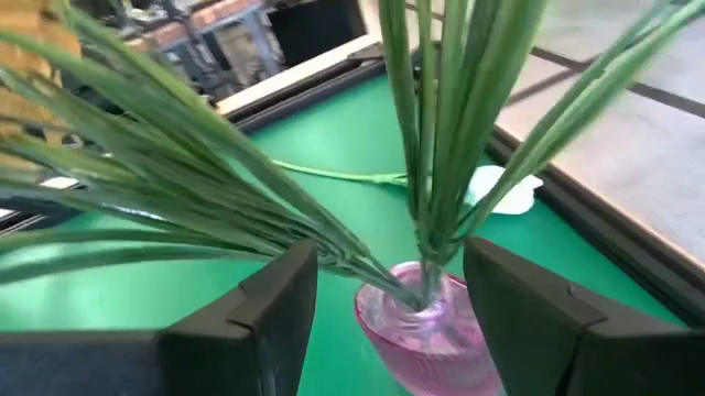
I need to move sideways to line up with the small purple vase, and the move is 24 millimeters to the right.
The small purple vase sits 158 millimeters from the camera.
